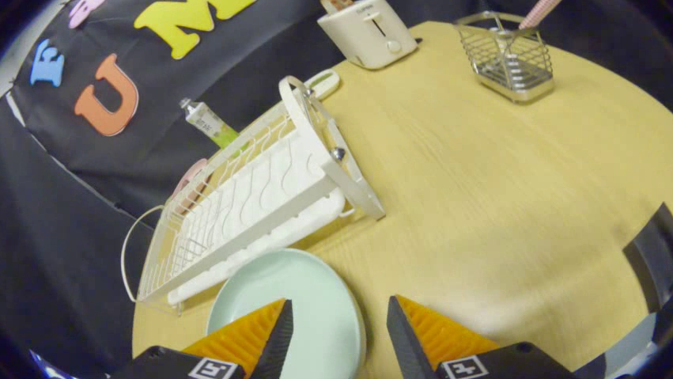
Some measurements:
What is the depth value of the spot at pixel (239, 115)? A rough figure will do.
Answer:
Estimated at 77 centimeters.
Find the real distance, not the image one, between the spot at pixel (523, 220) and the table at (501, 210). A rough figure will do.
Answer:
It comes to 2 centimeters.
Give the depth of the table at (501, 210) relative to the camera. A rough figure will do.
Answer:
15 centimeters or so.
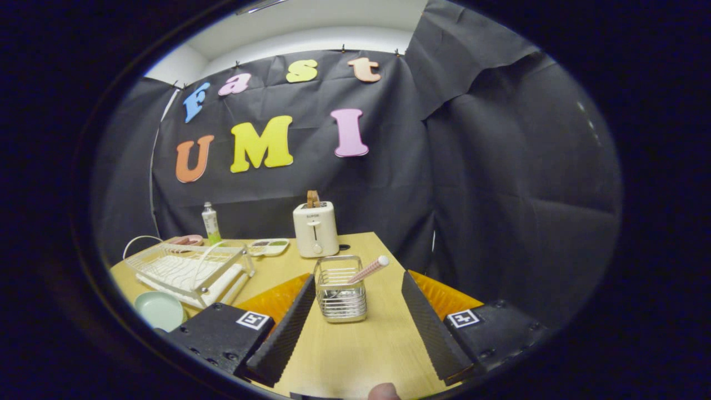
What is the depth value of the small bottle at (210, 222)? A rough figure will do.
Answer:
Estimated at 50 centimeters.
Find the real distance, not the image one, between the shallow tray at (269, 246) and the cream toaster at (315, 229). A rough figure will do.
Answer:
It comes to 25 centimeters.
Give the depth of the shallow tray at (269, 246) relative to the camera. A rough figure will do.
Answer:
57 centimeters or so.
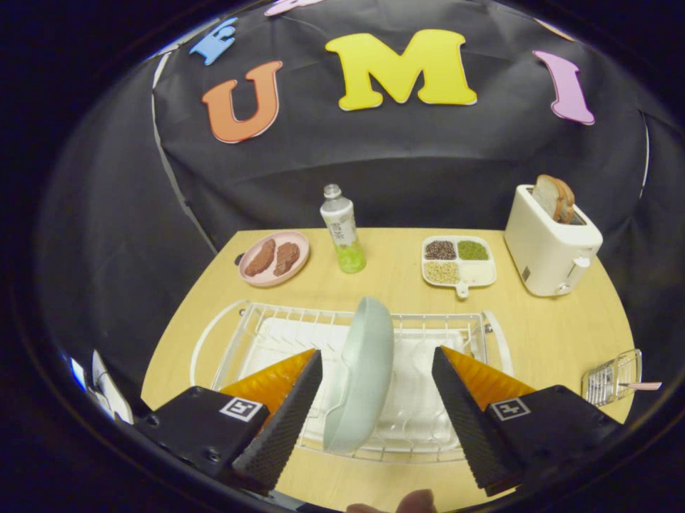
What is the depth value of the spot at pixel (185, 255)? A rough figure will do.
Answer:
Estimated at 78 centimeters.
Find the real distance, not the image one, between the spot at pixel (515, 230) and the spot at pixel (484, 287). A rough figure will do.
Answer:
It comes to 17 centimeters.
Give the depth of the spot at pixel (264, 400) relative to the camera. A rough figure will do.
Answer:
8 centimeters or so.
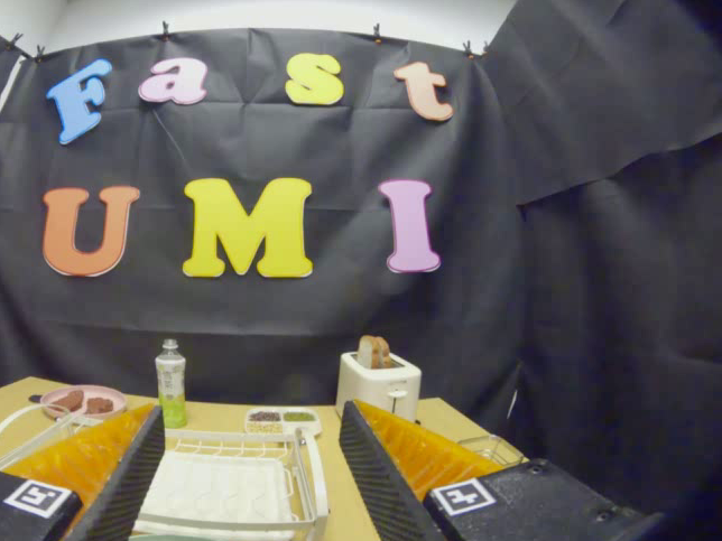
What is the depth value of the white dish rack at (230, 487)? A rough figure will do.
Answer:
Estimated at 38 centimeters.
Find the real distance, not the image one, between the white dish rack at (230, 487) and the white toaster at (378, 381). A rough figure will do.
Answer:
It comes to 33 centimeters.
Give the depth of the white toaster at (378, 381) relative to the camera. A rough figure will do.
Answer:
62 centimeters or so.
